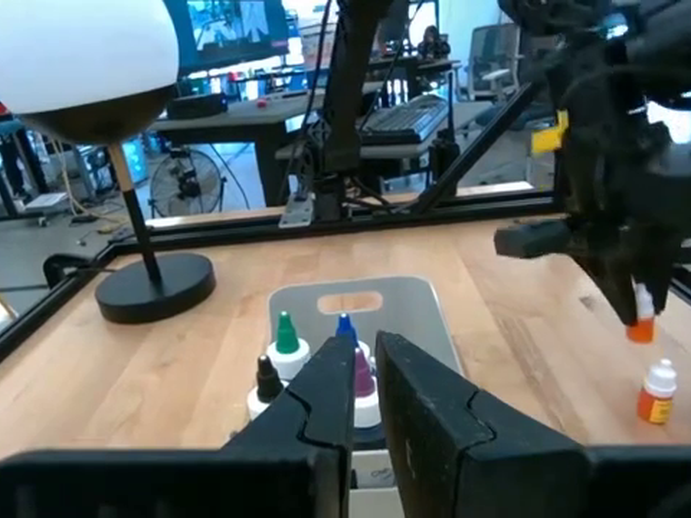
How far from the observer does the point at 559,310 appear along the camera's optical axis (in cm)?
50.6

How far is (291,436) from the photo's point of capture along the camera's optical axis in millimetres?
60

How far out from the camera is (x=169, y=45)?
1.629ft

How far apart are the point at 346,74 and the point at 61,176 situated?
4771mm

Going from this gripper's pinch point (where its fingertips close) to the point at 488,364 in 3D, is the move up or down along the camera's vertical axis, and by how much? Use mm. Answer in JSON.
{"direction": "down", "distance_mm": 77}

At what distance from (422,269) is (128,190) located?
38.5 centimetres

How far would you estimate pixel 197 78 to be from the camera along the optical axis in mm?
1324

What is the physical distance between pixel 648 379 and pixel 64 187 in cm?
508.6

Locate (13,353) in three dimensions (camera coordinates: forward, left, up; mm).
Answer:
(519, 390, -111)

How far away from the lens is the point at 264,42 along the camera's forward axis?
1.589 meters

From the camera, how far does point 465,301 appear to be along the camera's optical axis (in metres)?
0.538

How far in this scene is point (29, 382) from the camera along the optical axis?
0.465m

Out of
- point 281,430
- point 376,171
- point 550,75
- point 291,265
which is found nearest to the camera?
point 281,430

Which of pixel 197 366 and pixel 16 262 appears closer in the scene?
pixel 197 366

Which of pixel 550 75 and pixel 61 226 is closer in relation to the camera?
pixel 550 75

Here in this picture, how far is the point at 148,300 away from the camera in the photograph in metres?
0.556

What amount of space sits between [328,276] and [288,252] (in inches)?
4.67

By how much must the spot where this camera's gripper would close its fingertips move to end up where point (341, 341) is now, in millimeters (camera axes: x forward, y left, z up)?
(-12, 4, 3)

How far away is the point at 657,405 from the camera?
34.6 centimetres

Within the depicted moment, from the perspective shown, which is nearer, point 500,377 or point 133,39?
point 500,377

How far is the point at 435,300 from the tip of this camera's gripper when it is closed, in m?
0.273

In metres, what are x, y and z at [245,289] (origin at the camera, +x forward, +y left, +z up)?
(0.614, 0.134, -0.041)

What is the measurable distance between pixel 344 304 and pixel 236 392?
0.130 metres

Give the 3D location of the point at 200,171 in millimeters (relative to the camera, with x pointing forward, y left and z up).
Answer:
(3404, 1076, 645)

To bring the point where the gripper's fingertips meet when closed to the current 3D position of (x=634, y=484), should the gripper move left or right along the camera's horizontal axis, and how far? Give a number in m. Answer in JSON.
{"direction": "right", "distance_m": 0.019}

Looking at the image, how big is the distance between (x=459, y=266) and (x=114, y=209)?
399.3cm

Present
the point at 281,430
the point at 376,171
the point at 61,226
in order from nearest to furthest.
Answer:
the point at 281,430 → the point at 376,171 → the point at 61,226
